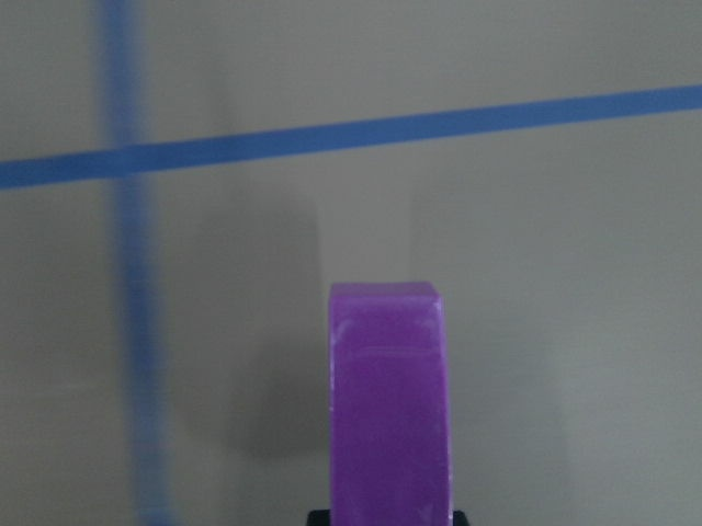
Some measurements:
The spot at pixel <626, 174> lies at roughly 8.5 in from the camera.
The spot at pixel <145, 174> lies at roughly 7.6 in from the camera.
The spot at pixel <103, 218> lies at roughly 7.5 in from the camera.
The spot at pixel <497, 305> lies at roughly 8.3 in from the camera.
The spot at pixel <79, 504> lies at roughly 7.8 in from the camera.
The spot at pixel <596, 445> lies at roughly 8.7 in from the camera.
